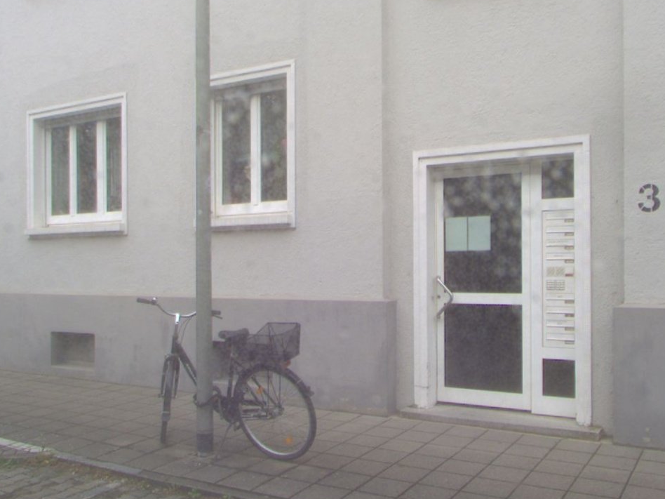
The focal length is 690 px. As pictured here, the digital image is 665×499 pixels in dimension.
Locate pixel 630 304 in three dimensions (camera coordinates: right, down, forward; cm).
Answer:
(230, 41, 533)

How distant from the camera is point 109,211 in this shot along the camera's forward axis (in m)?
8.56

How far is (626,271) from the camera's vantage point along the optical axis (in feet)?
17.9

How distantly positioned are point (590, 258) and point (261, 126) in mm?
3639

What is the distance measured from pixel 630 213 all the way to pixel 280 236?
10.7 ft

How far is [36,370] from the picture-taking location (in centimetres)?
877

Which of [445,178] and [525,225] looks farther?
[445,178]

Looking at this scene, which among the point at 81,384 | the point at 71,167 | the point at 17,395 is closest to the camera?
the point at 17,395

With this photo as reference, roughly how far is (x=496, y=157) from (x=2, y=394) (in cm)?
575

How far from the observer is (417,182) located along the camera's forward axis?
20.9 feet

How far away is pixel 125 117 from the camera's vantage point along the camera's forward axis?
8.14 m

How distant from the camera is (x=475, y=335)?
6207 millimetres

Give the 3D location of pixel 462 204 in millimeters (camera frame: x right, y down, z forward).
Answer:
(1195, -392, 6341)

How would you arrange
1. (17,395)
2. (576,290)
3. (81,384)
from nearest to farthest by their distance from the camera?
(576,290), (17,395), (81,384)

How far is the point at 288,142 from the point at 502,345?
2824 millimetres

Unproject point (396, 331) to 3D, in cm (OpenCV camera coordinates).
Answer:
(59, 73, 637)

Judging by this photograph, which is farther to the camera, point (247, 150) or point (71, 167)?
point (71, 167)

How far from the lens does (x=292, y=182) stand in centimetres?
691

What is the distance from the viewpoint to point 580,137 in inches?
222

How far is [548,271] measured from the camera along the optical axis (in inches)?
234

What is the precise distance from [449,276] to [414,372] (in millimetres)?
904

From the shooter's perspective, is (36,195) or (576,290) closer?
(576,290)

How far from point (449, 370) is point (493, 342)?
0.48 meters
